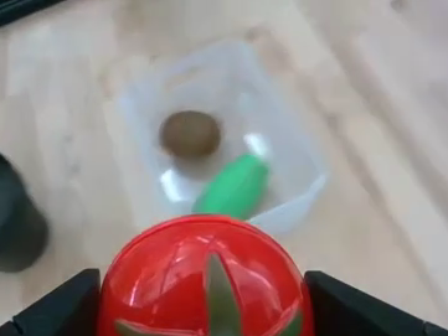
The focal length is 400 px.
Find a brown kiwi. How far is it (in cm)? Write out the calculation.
Location: (191, 128)
Edges: (160, 134), (220, 134)
Size in pixels = 220 - 160 = 60 px
Actual size: about 6.3 cm
Depth = focal length * actual size / size in pixels = 400 * 6.3 / 60 = 42.0 cm
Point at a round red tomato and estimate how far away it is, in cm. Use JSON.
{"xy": [205, 331], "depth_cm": 8.2}
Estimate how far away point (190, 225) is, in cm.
9.7
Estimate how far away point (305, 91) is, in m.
0.47
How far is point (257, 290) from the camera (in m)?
0.09
